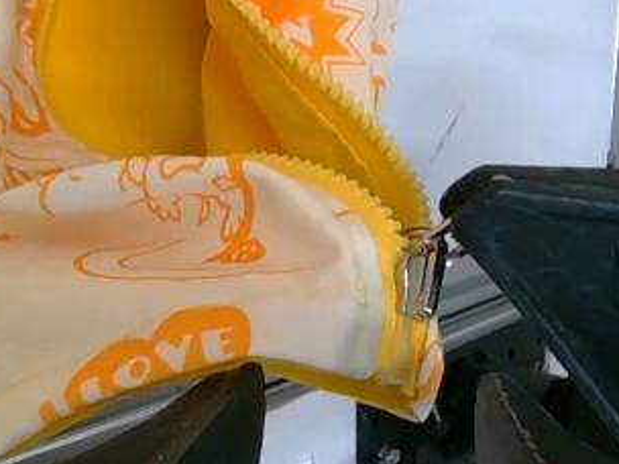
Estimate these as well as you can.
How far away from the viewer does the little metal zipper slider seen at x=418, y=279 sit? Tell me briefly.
Roughly 16.0 centimeters from the viewpoint.
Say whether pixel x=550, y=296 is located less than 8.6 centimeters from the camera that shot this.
No.
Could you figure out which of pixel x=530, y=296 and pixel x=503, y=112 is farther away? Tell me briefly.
Probably pixel x=503, y=112.
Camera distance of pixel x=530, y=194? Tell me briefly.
15.6 centimeters from the camera.
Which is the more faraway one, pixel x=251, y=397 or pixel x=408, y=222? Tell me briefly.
Pixel x=408, y=222 is the more distant one.
